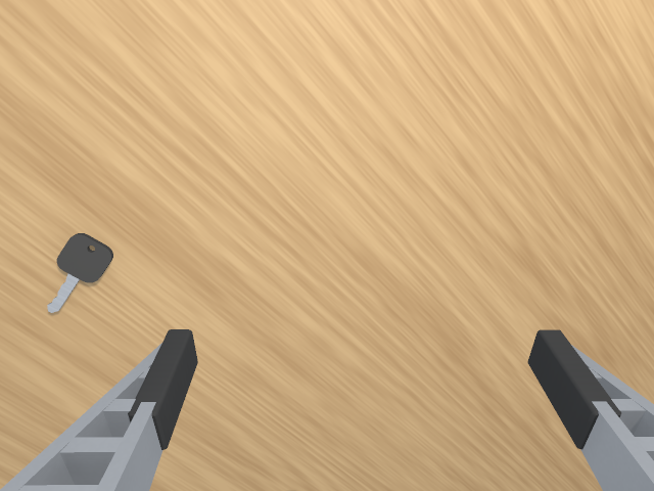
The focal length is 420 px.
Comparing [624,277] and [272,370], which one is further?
[624,277]

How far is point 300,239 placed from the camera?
0.836 ft

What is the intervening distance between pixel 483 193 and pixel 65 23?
24.6 centimetres

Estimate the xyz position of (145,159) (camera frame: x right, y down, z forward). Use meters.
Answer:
(-0.097, -0.046, 0.227)

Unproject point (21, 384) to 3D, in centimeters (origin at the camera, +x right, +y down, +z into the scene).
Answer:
(-17.9, 8.1, 24.8)

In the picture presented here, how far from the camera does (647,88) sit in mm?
268

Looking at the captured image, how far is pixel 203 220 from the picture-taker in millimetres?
241

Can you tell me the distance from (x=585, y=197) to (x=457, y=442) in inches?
7.80

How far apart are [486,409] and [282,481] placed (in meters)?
0.158

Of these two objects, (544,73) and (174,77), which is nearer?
(174,77)

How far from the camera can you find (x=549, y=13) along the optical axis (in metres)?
0.244

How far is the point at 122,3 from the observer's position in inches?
8.12

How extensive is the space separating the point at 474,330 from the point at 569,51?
185mm

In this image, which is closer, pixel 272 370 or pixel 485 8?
pixel 485 8

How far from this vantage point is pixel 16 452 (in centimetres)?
25.9

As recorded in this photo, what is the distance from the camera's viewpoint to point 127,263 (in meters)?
0.240

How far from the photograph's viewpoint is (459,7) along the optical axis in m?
0.235

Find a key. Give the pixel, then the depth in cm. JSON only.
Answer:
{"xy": [80, 265], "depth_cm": 23.3}
